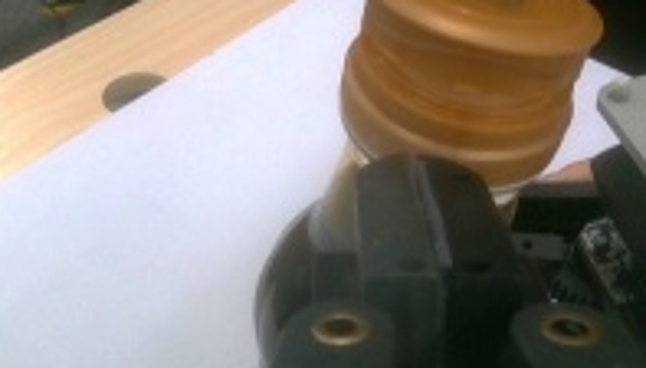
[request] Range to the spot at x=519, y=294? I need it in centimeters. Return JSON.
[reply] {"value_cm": 7.9}
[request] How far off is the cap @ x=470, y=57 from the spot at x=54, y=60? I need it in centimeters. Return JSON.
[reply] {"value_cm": 45.9}
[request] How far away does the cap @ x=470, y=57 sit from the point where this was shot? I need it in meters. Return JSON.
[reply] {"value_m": 0.093}
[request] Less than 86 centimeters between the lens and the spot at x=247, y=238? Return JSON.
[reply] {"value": true}
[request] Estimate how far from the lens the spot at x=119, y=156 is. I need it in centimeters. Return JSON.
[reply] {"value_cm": 41.5}
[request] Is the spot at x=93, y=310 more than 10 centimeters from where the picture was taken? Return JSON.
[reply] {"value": true}
